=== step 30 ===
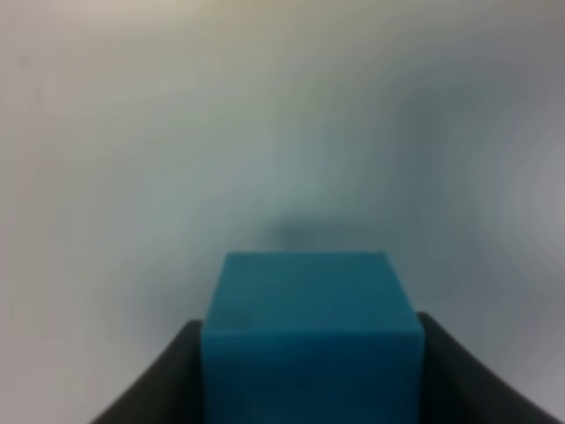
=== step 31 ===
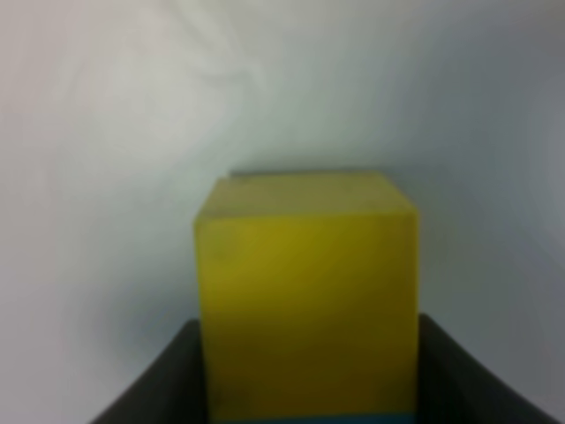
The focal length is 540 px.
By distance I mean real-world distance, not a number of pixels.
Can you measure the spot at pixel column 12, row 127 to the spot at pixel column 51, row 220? 2.5 cm
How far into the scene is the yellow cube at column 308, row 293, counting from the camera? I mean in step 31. 10.5 cm
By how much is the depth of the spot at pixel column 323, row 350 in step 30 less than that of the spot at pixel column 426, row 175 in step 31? 4.5 cm
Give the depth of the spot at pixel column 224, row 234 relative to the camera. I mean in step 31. 10.2 cm
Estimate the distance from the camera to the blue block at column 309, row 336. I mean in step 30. 9.5 cm
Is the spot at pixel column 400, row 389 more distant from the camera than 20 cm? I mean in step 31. no
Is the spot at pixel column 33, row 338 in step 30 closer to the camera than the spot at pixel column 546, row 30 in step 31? no
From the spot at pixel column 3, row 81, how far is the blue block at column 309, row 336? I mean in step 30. 11.8 cm
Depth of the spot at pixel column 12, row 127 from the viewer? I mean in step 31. 13.8 cm
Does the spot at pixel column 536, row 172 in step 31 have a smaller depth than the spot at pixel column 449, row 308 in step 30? yes
